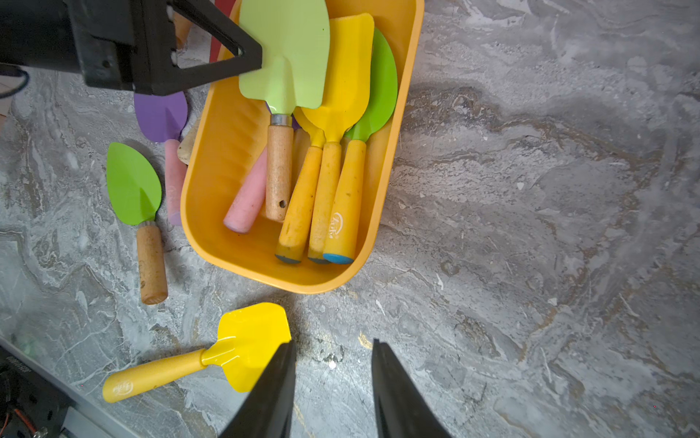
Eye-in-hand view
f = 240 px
If the green shovel at (x=132, y=181) had to go to where the storage box at (x=212, y=151) is, what would the move be in the camera's left/right, up/down and forward/back directions?
1. right 143 mm, up 14 mm and back 86 mm 2. left 143 mm, up 14 mm and back 86 mm
1. right 143 mm, up 14 mm and back 86 mm
Ignoring horizontal offset, is the green shovel at (x=132, y=181) down or up from the light-green shovel at (x=288, y=48) in the frame?
1. up 2. down
2. down
hey, in this photo is the green shovel at (x=132, y=181) on the left or right side of the yellow shovel at (x=246, y=345)?
1. left 2. right
1. left
Would a rightward motion of the gripper carry it away from the light-green shovel at (x=288, y=48)?
1. Yes 2. No
1. Yes
